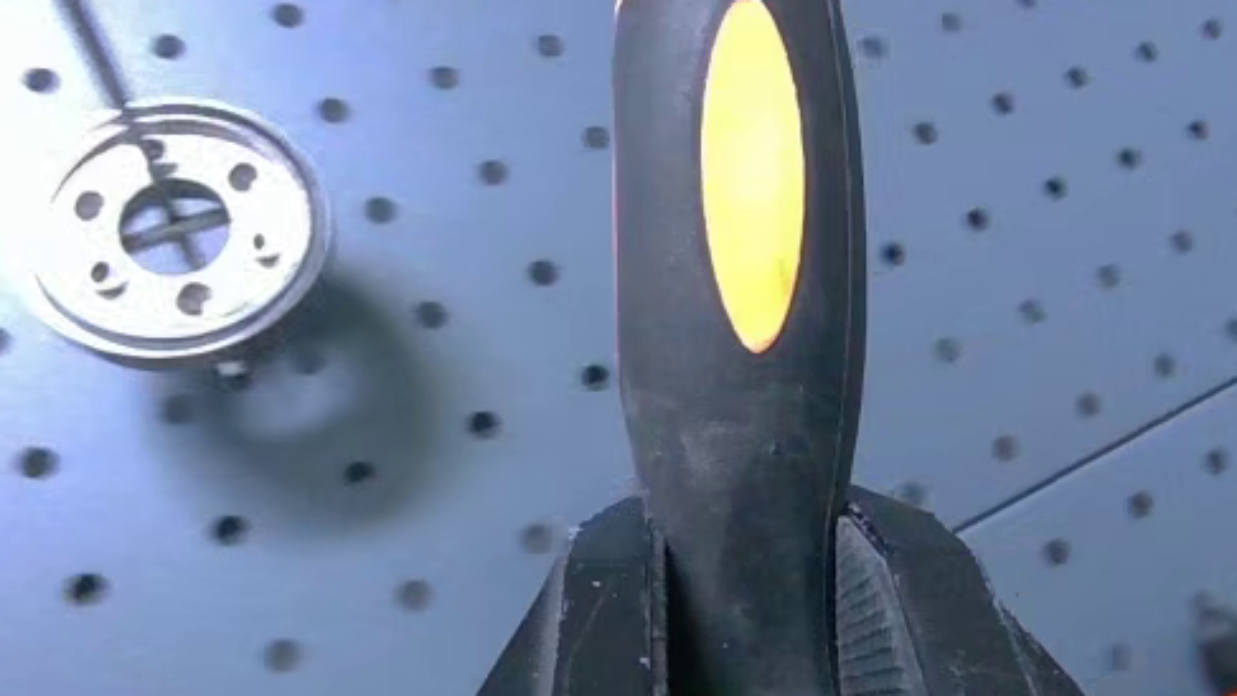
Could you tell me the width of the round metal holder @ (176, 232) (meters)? 0.047 m
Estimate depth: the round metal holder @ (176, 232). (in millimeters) 180 mm
